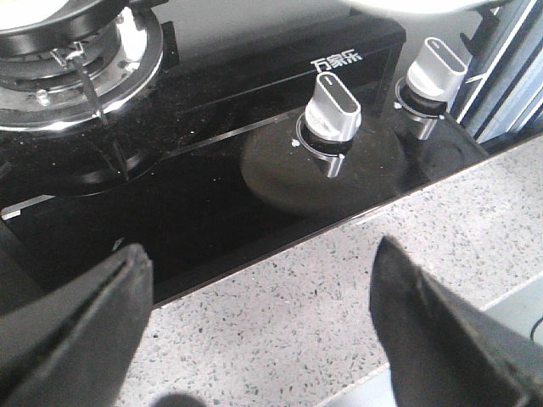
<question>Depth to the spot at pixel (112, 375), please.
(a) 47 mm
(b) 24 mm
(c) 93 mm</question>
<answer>(c) 93 mm</answer>
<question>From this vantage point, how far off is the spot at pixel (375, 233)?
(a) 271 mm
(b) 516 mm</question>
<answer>(a) 271 mm</answer>
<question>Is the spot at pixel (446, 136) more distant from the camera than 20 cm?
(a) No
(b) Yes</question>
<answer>(b) Yes</answer>
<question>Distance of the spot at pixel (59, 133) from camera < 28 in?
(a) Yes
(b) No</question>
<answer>(a) Yes</answer>
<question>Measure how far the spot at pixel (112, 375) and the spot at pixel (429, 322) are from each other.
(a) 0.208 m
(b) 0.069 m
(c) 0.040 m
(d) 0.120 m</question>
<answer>(b) 0.069 m</answer>
